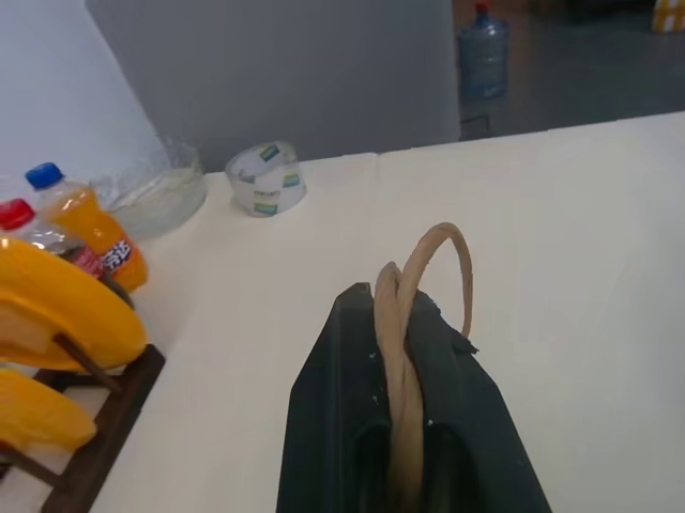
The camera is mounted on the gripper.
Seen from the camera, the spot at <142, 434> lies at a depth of 331 mm.
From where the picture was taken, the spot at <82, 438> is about 289 mm away.
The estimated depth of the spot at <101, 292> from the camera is 278 mm.
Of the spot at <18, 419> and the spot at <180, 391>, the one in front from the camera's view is the spot at <18, 419>.
